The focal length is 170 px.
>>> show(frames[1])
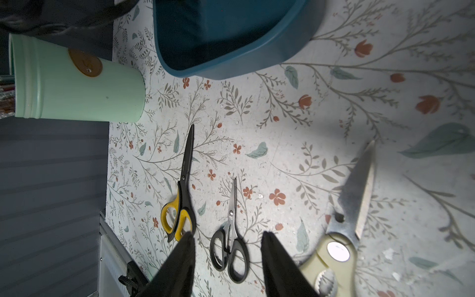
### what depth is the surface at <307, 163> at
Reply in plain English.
About 15.7 centimetres.

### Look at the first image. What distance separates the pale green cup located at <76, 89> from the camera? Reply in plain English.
24.3 centimetres from the camera.

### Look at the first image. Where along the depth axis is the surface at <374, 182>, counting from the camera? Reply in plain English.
About 12.9 centimetres from the camera.

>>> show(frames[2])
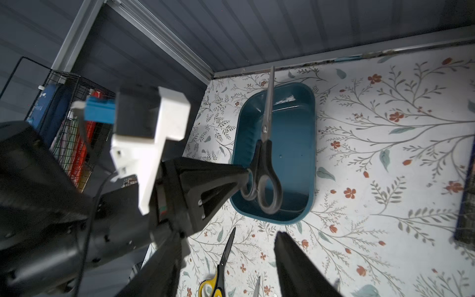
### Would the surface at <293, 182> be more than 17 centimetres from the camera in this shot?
Yes

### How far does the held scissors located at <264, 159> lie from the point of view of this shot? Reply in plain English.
The depth is 16.7 centimetres.

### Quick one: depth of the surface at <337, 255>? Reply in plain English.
I'd estimate 25.9 centimetres.

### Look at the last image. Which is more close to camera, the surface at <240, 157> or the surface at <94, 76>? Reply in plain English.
The surface at <240, 157> is closer.

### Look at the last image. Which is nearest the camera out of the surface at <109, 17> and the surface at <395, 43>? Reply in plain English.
Closer: the surface at <395, 43>

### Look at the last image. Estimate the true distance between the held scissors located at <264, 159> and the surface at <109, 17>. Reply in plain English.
approx 57.8 centimetres

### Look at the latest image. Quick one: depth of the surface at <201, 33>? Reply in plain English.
It's roughly 47.7 centimetres from the lens.

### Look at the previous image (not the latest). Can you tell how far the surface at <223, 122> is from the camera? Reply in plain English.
21.3 centimetres, roughly.

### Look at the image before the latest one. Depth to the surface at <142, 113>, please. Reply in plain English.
It's 33.0 centimetres away.

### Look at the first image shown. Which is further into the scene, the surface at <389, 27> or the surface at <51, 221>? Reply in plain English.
The farther one is the surface at <51, 221>.

